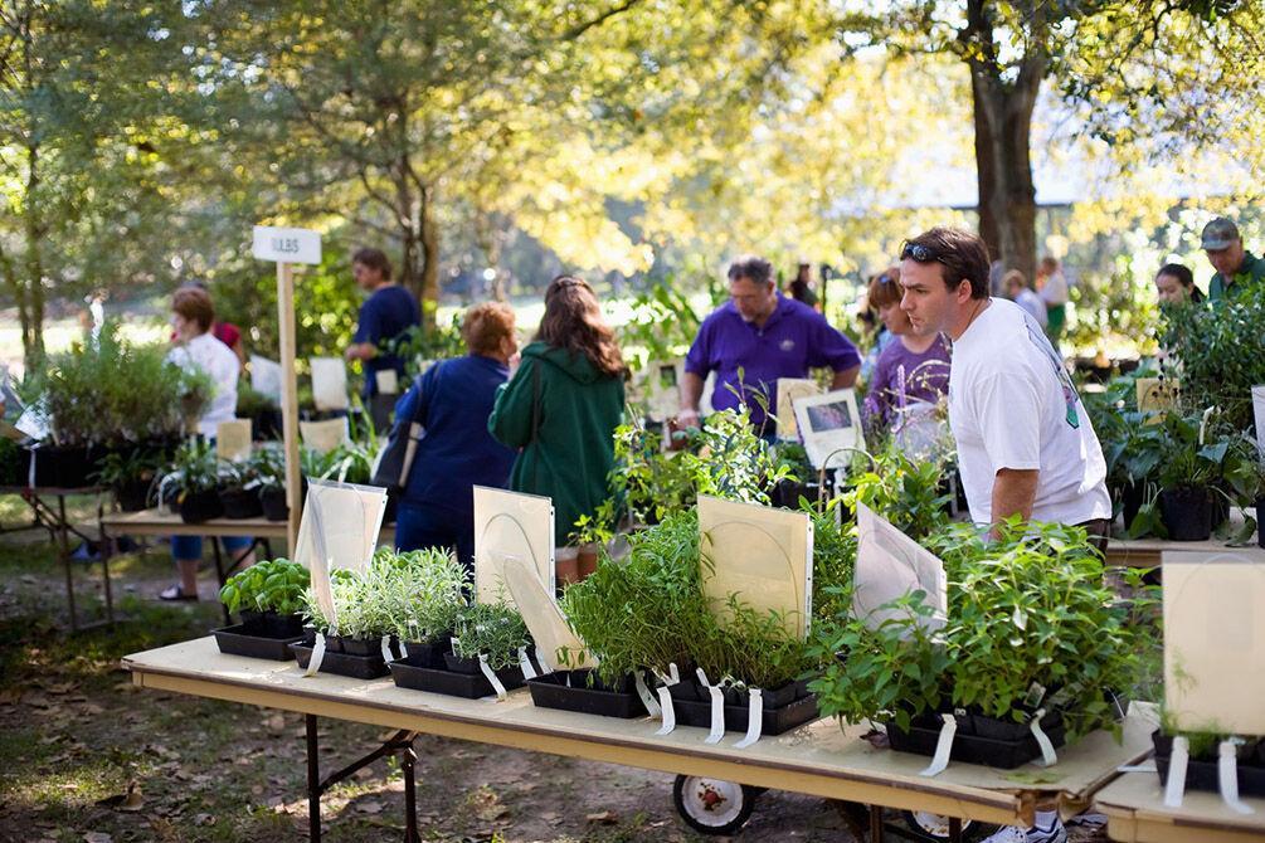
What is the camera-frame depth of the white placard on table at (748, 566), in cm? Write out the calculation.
Edges: (792, 510), (793, 635)
Physical size parallel to the image plane ≈ 22.6 cm
Apparent size = √((793 − 792)² + (635 − 510)²) = 125 px
Focal length ≈ 1360 px
Distance from the camera = focal length × physical size / apparent size = 1360 × 22.6 / 125 = 245.9 cm
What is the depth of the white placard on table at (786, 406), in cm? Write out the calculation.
Edges: (796, 378), (796, 441)
Physical size parallel to the image plane ≈ 21.5 cm
Apparent size = 441 − 378 = 63 px
Distance from the camera = focal length × physical size / apparent size = 1360 × 21.5 / 63 = 464.1 cm
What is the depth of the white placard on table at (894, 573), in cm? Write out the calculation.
Edges: (870, 509), (870, 628)
Physical size parallel to the image plane ≈ 20.4 cm
Apparent size = 628 − 509 = 119 px
Distance from the camera = focal length × physical size / apparent size = 1360 × 20.4 / 119 = 233.1 cm
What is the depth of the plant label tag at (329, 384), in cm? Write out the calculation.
Edges: (327, 356), (332, 411)
Physical size parallel to the image plane ≈ 28.0 cm
Apparent size = √((332 − 327)² + (411 − 356)²) = 55 px
Distance from the camera = focal length × physical size / apparent size = 1360 × 28.0 / 55 = 692.4 cm
